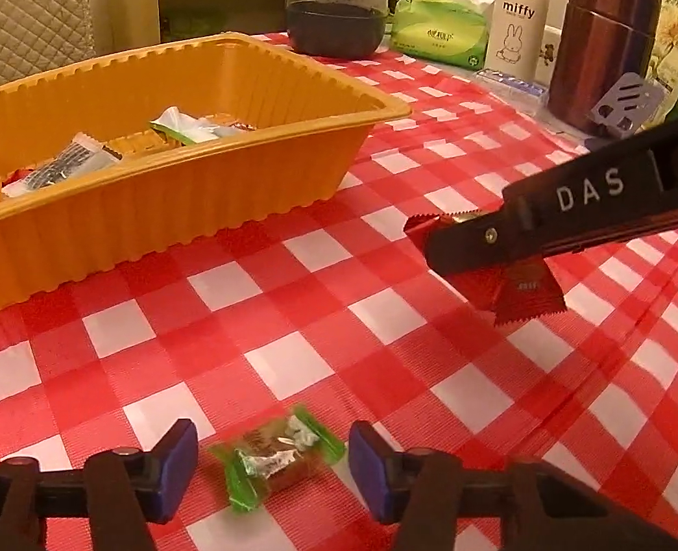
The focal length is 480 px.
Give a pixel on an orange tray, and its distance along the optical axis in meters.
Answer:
(130, 225), 0.207 meters

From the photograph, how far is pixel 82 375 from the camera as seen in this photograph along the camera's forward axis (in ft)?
0.574

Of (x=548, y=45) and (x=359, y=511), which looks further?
(x=548, y=45)

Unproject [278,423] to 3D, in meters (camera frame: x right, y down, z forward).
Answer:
(-0.020, 0.050, 0.158)

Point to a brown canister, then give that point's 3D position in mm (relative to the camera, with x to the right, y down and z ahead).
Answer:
(605, 45), at (300, -255, 431)

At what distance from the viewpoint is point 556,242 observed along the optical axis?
0.404 ft

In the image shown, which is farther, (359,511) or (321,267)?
(321,267)

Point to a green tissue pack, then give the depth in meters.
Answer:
[441,28], 0.596 meters

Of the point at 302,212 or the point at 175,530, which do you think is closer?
the point at 175,530

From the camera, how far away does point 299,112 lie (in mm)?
317

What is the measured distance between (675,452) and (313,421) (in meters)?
0.175

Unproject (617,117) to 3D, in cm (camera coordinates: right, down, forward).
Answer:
(28.3, -16.0, 40.9)

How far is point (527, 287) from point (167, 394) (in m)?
0.144

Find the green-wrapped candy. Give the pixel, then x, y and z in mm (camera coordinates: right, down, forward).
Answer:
[276, 463], at (-19, 60, 145)

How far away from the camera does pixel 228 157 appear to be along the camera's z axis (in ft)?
0.692

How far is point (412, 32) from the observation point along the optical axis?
0.603m

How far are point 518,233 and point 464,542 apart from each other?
0.333ft

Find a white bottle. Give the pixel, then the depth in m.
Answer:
(517,12), 0.490 m

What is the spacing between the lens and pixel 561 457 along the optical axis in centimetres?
17.2

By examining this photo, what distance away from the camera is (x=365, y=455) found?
114 mm

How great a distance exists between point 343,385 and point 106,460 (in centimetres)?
11.5

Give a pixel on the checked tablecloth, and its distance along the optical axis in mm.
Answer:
(221, 317), 210 mm

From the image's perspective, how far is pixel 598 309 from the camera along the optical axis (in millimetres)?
247
